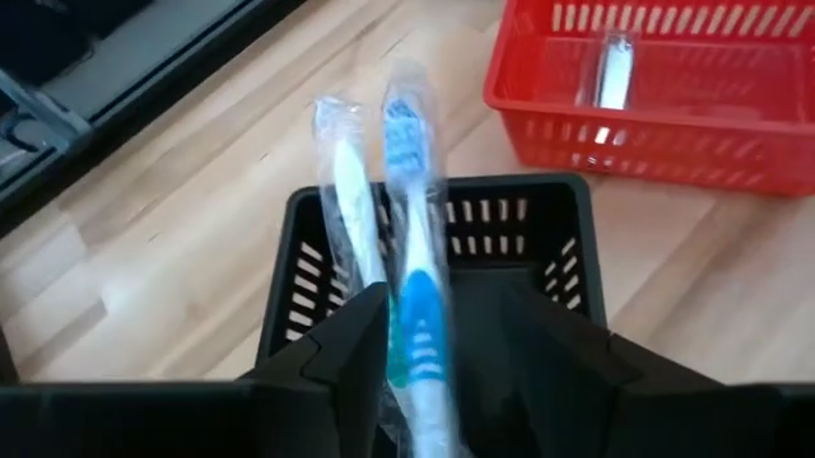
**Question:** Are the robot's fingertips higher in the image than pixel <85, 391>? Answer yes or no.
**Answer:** Yes

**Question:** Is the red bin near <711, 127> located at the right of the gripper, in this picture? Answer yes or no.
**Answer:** Yes

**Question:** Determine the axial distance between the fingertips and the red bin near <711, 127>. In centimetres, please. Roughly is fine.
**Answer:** 5 cm

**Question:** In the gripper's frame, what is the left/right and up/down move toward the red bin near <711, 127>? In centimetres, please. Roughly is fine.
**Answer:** Right 10 cm and up 4 cm

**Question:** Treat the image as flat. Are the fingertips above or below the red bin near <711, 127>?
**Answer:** Below

